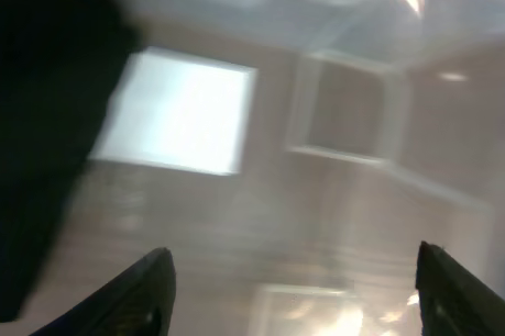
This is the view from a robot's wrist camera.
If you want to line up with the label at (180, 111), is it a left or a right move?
left
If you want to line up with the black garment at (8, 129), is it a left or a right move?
left
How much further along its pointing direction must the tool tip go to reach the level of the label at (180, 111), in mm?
~155 mm
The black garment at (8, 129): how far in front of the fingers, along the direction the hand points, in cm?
~12.8 cm
